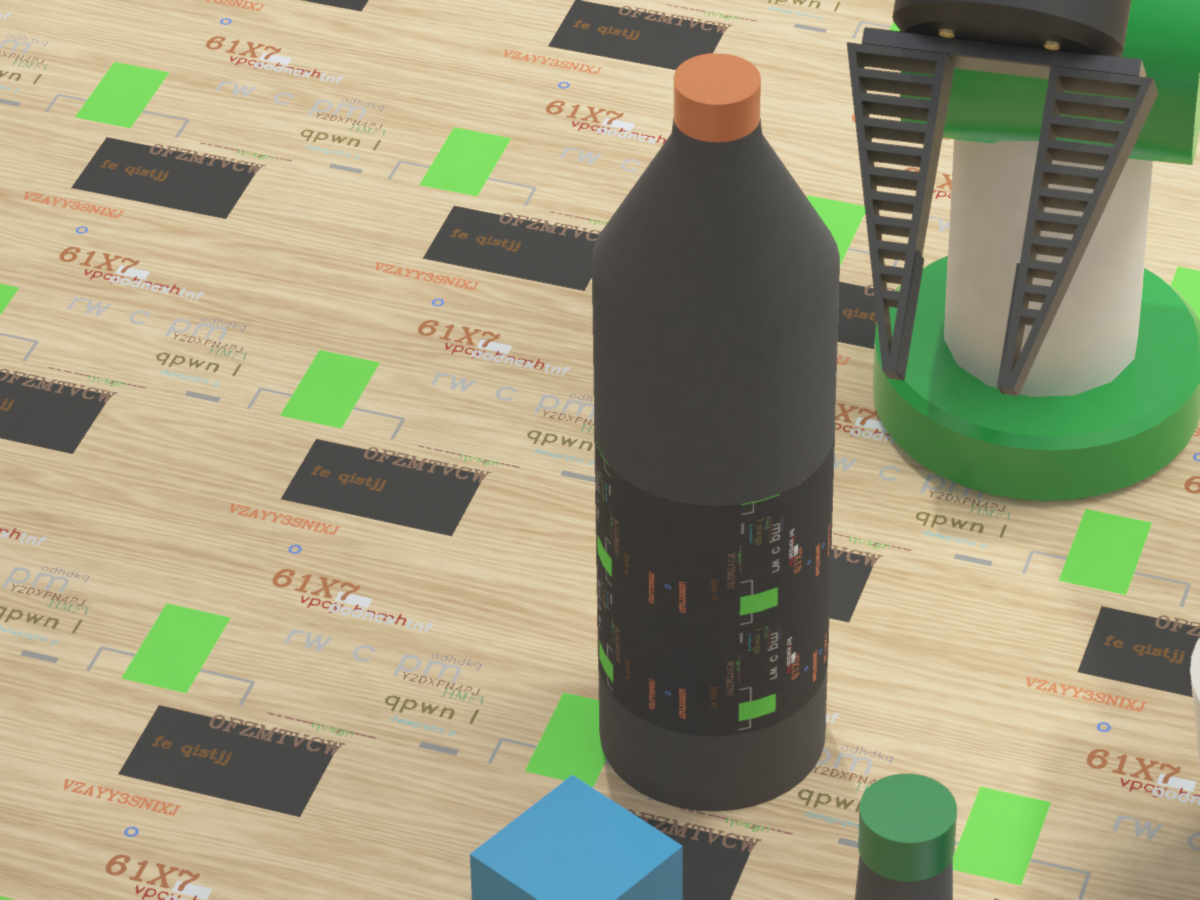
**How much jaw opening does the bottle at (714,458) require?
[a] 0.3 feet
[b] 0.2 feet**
a

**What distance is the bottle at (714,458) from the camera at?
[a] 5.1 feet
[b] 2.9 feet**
a

